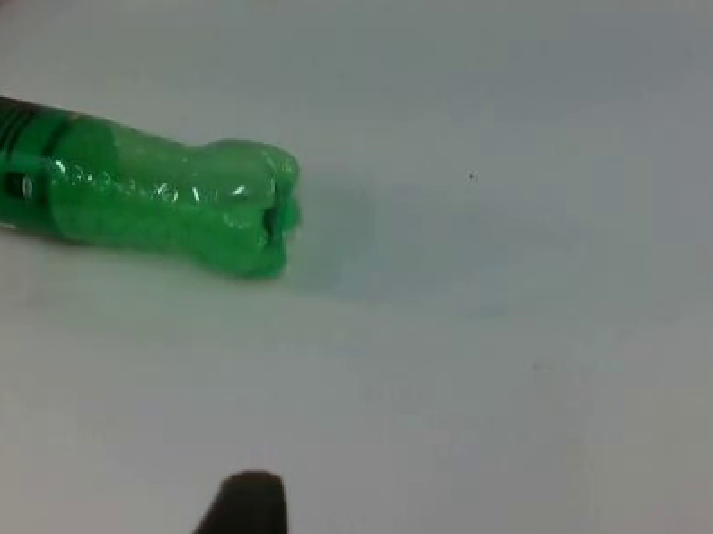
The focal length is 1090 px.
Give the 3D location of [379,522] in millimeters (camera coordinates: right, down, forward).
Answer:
(9, 96, 416)

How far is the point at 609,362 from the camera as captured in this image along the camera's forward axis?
459 millimetres

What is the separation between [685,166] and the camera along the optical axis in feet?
1.735

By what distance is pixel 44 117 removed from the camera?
476mm

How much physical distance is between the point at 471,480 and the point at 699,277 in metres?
0.145

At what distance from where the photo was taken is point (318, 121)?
21.91 inches

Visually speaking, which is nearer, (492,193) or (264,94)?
(492,193)

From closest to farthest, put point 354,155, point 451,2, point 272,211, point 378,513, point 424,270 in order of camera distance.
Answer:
1. point 378,513
2. point 272,211
3. point 424,270
4. point 354,155
5. point 451,2

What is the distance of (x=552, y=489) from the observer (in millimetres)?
423

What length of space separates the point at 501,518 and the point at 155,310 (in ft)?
0.575

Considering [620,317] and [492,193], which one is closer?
[620,317]

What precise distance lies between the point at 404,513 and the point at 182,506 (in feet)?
0.280

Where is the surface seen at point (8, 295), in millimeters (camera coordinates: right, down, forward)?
(-156, 13, 490)

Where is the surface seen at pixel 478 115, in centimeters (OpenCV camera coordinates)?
(6.2, -7.7, 55.5)

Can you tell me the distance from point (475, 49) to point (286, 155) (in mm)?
156

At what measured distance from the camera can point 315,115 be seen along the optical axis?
0.559 meters

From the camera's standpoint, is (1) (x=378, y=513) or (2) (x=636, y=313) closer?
(1) (x=378, y=513)

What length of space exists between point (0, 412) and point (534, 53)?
0.326 m

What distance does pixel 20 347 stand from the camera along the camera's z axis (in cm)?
47.1

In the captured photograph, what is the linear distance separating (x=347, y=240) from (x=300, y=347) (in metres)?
0.063

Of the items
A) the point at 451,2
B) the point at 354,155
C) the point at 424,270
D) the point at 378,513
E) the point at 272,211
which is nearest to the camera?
the point at 378,513

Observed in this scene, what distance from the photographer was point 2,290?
0.492 metres

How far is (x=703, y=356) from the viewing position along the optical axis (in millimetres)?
459
